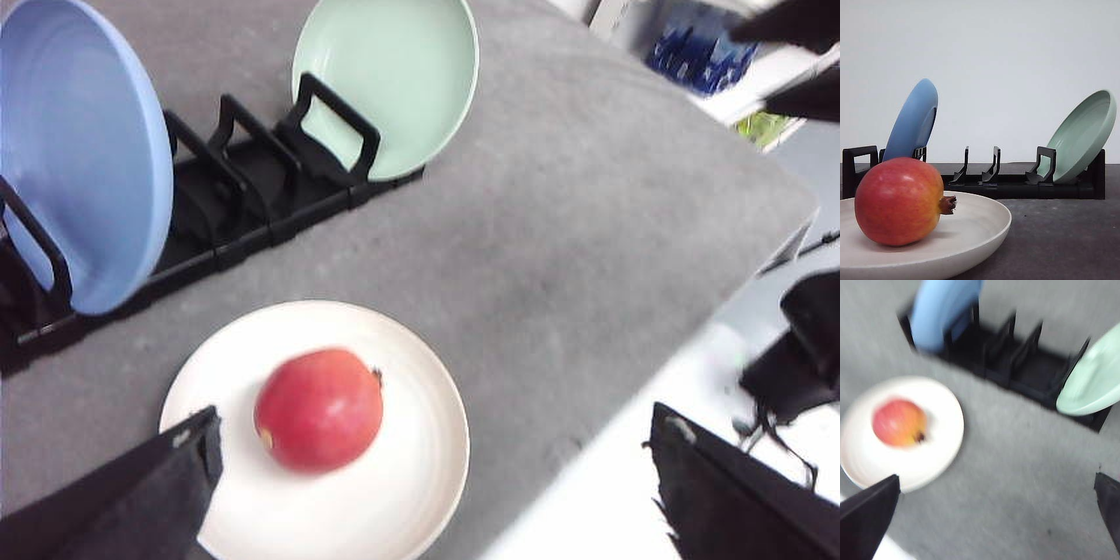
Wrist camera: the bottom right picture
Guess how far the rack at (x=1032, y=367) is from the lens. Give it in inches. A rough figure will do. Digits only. 19
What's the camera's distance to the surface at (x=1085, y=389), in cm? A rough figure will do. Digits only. 42
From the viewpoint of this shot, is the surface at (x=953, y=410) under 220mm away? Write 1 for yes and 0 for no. 0
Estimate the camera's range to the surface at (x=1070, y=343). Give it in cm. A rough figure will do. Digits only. 53
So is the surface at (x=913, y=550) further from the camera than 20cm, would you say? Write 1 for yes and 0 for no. 1
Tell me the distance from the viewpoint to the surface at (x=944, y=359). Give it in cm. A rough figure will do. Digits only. 52
